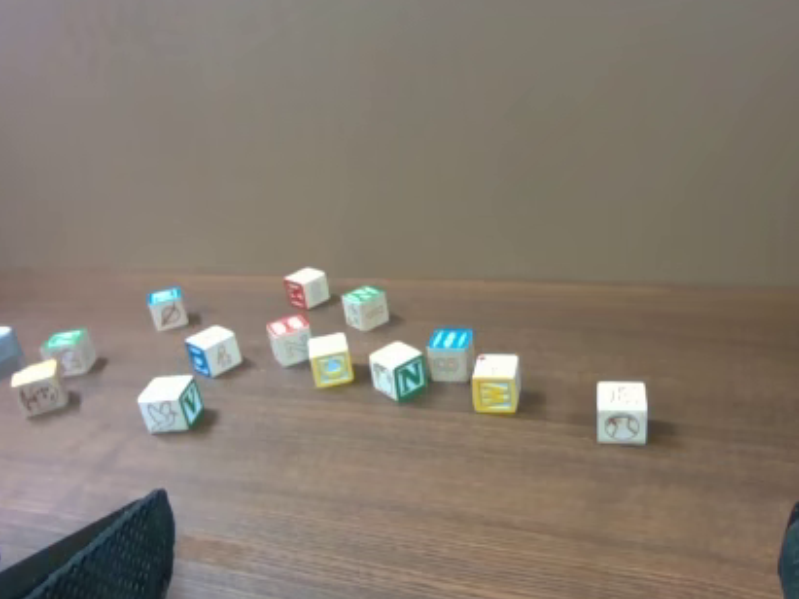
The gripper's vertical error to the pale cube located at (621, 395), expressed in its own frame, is 149 millimeters down.
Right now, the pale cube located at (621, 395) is 317 millimeters from the gripper tips.
